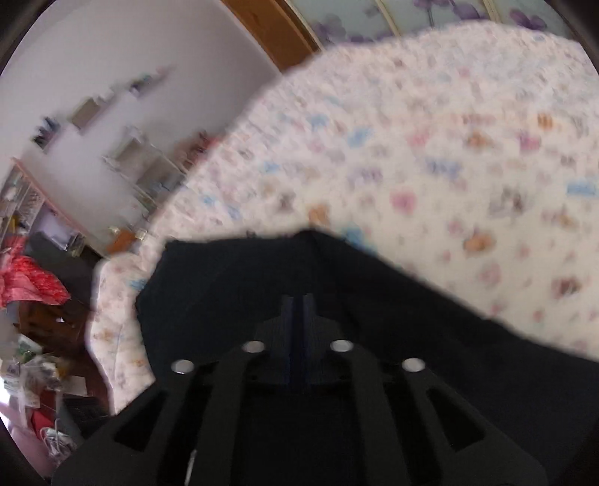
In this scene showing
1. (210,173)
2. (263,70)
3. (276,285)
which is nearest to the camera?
(276,285)

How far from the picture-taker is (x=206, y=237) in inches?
15.73

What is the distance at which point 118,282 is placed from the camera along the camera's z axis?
0.390m

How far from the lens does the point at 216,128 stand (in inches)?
83.24

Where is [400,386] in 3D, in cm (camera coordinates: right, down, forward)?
(3.3, 4.8, 6.1)

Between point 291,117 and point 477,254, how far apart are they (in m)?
0.504

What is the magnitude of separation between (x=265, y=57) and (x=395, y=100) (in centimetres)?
304.8

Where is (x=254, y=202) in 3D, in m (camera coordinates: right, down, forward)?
(-0.075, -0.069, 0.375)

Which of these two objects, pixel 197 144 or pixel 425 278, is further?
pixel 197 144

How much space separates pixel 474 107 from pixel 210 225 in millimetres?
490

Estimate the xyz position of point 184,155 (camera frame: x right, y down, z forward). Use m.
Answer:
(-0.984, -0.752, 1.705)

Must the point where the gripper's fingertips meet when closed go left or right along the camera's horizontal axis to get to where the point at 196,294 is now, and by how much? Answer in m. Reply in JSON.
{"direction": "left", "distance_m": 0.128}

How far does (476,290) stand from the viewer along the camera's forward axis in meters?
0.126

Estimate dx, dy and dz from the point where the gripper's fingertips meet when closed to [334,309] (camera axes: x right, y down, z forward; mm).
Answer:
(25, 13, 40)

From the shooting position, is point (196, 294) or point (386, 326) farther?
point (196, 294)

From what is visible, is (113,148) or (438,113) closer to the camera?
(438,113)

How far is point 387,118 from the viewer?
12.01 inches

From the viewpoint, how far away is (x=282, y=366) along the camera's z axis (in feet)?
0.236

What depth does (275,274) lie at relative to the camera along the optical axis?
217 mm

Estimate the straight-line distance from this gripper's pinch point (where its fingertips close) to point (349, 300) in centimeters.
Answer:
5.3

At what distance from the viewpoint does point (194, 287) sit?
271mm

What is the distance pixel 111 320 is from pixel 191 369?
0.448 meters

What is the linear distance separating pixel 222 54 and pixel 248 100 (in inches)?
28.07

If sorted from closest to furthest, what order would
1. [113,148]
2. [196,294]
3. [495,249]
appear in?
[495,249], [196,294], [113,148]

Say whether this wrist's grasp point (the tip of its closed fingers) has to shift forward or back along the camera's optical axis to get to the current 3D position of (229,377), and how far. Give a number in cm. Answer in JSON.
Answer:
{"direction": "back", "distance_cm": 6.8}

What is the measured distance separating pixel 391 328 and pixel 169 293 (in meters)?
0.300

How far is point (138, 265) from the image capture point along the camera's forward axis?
442 mm
